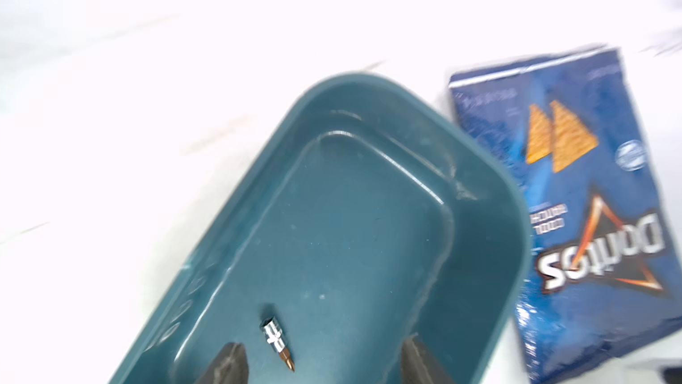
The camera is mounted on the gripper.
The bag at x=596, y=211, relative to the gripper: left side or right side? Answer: right
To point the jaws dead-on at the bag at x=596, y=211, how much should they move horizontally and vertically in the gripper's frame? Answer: 9.0 inches to the right / 1.6 inches down
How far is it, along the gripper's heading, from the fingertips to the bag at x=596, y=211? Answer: about 5.5 inches
